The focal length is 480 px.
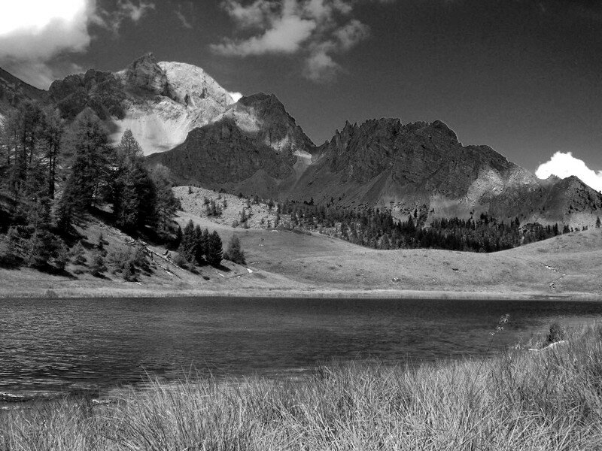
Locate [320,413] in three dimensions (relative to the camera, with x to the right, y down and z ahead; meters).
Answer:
(0.28, 2.69, 6.89)

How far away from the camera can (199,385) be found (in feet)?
25.6

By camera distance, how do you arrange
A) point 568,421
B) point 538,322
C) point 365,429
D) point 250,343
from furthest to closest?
point 538,322 > point 250,343 > point 568,421 > point 365,429

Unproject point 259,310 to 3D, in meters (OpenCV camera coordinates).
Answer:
(-5.06, 10.44, 59.47)

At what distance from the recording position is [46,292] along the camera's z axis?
60344mm

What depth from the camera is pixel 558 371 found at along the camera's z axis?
34.1 feet

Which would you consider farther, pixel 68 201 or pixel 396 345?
pixel 68 201

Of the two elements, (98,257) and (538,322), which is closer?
(538,322)

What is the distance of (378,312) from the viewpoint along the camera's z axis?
201 ft

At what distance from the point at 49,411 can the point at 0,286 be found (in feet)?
198

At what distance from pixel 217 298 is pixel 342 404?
7222 centimetres

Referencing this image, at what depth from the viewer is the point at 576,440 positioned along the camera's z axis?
18.6 feet

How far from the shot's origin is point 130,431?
232 inches

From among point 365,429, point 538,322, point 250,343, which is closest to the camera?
point 365,429

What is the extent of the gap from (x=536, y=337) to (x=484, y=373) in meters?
26.7

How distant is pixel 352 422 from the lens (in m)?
5.71

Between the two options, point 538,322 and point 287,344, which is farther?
point 538,322

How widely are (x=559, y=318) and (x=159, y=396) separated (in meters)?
57.4

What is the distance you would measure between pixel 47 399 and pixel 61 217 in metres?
68.9

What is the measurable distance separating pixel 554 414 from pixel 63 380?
1770cm

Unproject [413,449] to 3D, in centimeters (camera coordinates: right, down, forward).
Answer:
(115, 229, 493)

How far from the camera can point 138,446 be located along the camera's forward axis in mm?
5277

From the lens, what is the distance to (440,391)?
317 inches
